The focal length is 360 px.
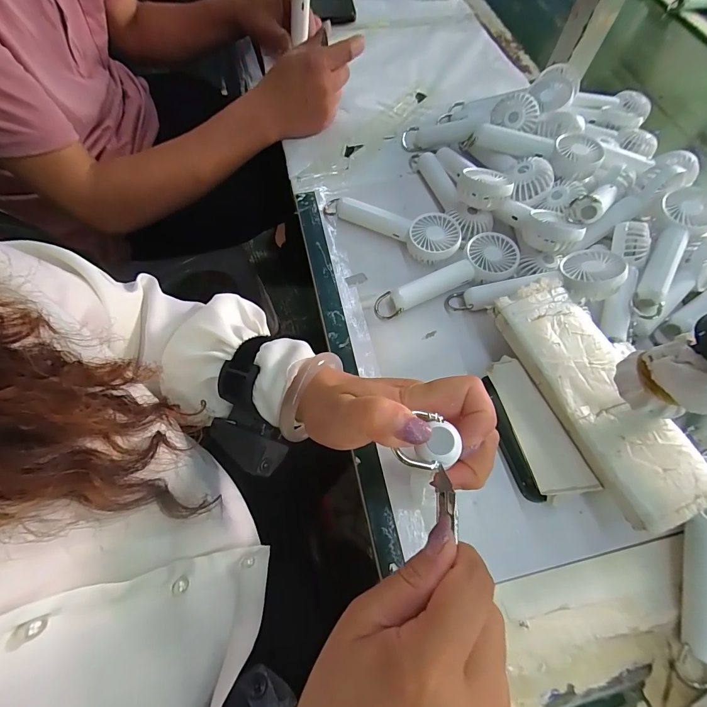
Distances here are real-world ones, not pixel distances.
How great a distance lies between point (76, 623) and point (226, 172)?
49.5cm

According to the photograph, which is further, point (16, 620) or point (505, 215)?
point (505, 215)

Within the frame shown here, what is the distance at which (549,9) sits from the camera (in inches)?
29.22

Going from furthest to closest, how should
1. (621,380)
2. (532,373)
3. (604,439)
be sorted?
(532,373)
(604,439)
(621,380)

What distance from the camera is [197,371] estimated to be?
0.285 metres

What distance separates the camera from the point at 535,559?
298mm

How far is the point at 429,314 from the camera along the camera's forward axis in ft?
1.277

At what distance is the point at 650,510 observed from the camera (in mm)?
265

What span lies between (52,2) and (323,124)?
364 mm

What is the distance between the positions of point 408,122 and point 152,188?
0.368 meters

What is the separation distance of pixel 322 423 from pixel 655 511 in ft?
0.829

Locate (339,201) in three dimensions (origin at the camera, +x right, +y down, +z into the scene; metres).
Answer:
(-0.017, -0.183, 0.438)

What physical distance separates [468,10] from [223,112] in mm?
566

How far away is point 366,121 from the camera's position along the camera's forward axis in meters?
0.525

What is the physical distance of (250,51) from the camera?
1.404 meters

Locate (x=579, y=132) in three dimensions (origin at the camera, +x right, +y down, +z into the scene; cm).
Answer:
(27.6, -27.0, 44.6)

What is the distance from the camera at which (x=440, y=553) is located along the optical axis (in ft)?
0.539

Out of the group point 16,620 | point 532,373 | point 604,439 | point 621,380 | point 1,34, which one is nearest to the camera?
point 16,620

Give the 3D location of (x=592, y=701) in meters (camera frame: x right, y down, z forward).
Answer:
(0.168, 0.245, 0.257)

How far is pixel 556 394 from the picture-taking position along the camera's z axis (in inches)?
12.17

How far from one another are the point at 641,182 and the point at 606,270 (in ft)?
0.483

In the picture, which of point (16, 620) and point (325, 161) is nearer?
point (16, 620)

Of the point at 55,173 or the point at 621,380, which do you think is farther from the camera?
the point at 55,173
